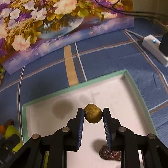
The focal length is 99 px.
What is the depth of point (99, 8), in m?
0.26
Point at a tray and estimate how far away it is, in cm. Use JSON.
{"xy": [134, 84], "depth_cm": 20.2}
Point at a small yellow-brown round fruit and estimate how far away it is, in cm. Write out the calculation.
Pixel: (93, 115)
Endpoints: (85, 107), (100, 121)
Size in the image = √((100 - 85)² + (121 - 107)²) = 21 px
Actual size ≈ 2.6 cm
Depth = focal length × actual size / size in the image = 99 × 2.6 / 21 = 12.3 cm
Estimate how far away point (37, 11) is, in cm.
21.4
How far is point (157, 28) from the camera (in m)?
0.33
